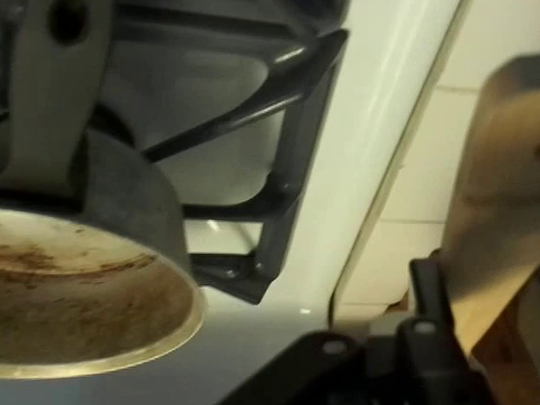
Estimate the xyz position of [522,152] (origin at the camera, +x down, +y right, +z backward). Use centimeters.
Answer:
(-0.9, 4.4, -10.6)

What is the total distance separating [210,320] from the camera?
0.49 metres

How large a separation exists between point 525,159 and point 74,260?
12.30 inches

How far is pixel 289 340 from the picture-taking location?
496mm

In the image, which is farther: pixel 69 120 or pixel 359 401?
pixel 69 120

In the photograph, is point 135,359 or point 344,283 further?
point 344,283

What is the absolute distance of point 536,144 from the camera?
0.10 m

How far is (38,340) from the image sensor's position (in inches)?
14.63

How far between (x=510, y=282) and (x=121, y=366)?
27.1 cm

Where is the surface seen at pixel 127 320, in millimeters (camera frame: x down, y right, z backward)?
(67, -78, -371)

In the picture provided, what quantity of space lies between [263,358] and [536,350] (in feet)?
1.16

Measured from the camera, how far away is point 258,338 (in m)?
0.49

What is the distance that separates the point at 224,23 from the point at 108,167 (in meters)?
0.08

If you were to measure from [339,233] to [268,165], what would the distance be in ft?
0.25

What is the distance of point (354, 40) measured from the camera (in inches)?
11.09

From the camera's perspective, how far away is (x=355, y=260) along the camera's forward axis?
434mm

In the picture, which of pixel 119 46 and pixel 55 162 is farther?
pixel 119 46

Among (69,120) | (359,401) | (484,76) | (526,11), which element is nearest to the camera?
(359,401)

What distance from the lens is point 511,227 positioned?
12.7cm

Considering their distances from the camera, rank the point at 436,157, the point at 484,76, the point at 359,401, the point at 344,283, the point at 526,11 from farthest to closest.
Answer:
the point at 344,283, the point at 436,157, the point at 484,76, the point at 526,11, the point at 359,401

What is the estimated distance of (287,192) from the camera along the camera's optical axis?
14.14 inches

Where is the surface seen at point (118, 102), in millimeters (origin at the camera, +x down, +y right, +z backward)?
(-51, -76, -342)
